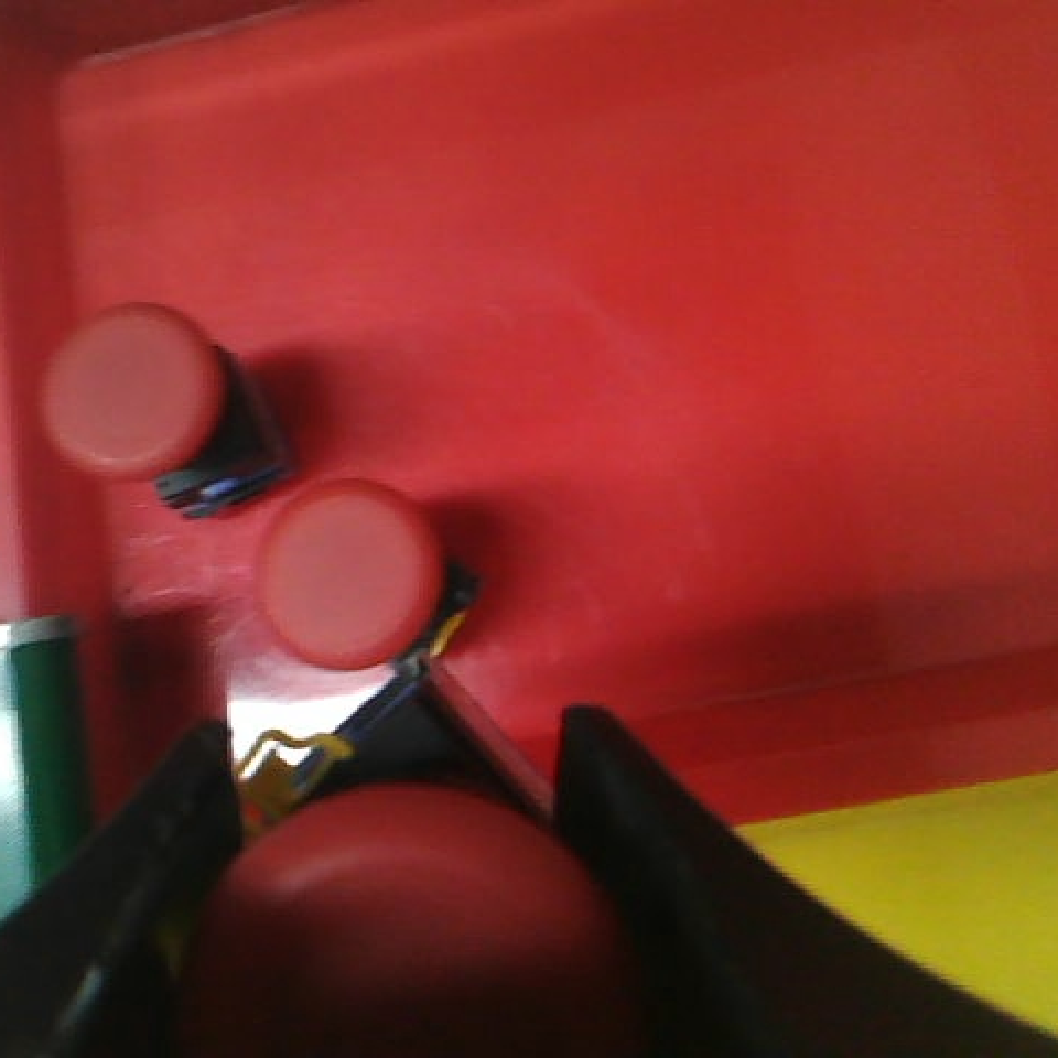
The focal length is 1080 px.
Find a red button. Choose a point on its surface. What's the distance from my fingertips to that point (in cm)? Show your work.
Where the fingertips would meet: at (415, 801), depth ≈ 11.7 cm
Red button: at (133, 395), depth ≈ 23.5 cm
Forward = object depth − fingertip depth = 23.5 − 11.7 = 11.8 cm
Right of the fingertips ≈ -5.8 cm
Down from the fingertips ≈ -5.5 cm
Straight-line distance = √(forward² + right² + down²) = √(11.8² + (-5.8)² + (-5.5)²) = 14.3 cm
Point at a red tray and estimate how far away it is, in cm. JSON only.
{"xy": [706, 303], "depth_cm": 29.0}
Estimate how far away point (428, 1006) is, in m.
0.083
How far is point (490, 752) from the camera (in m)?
0.120
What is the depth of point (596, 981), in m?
0.083
